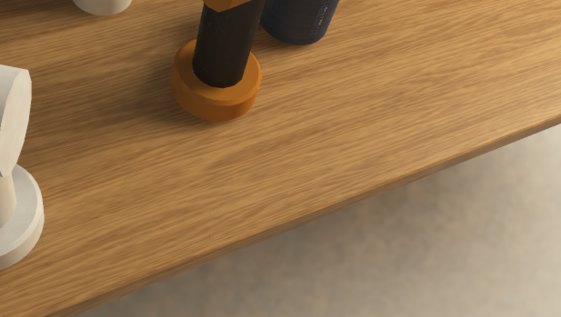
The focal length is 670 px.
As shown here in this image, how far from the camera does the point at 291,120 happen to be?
0.729 metres

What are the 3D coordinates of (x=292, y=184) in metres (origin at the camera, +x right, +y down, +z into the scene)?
(0.012, 0.027, 0.684)

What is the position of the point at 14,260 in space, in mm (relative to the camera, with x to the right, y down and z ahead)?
(-227, 87, 562)

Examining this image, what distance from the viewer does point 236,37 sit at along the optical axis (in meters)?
0.623

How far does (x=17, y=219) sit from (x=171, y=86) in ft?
0.728

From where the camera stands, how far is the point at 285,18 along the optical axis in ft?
2.468

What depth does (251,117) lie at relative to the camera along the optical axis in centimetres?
71.8

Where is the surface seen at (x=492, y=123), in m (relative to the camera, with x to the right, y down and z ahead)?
(0.249, -0.042, 0.797)

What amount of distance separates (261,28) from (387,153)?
0.698 feet

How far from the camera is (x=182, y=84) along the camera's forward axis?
26.70 inches

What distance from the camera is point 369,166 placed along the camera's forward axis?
72.0 cm

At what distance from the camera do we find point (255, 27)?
2.064ft

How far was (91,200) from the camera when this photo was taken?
62.1 centimetres

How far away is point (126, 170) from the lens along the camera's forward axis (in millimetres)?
647
